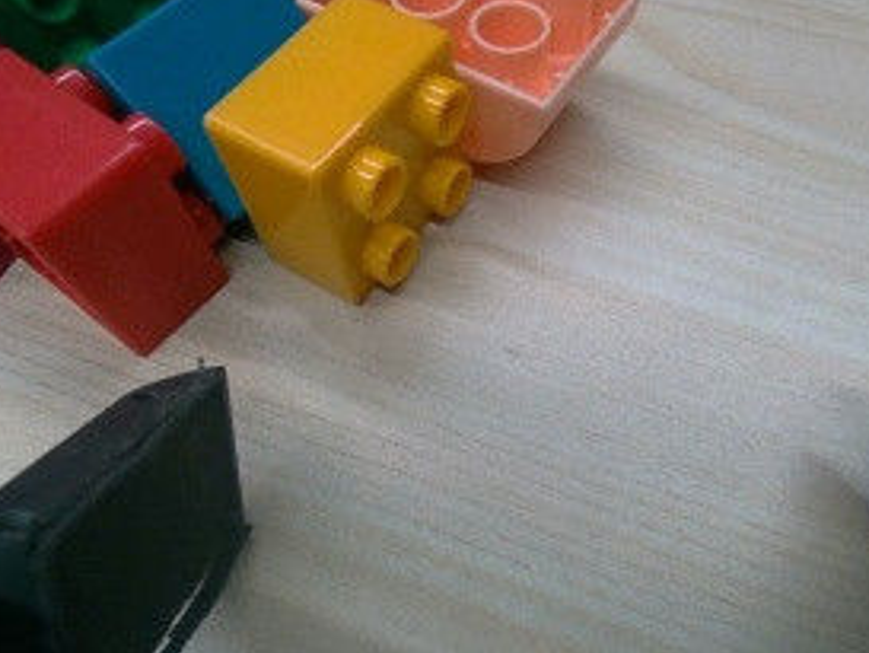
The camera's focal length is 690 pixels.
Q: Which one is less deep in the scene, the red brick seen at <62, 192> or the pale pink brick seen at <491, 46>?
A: The red brick.
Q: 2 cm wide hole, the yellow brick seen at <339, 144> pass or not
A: No.
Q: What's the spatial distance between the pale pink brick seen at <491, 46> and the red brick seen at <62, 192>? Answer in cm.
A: They're about 6 cm apart.
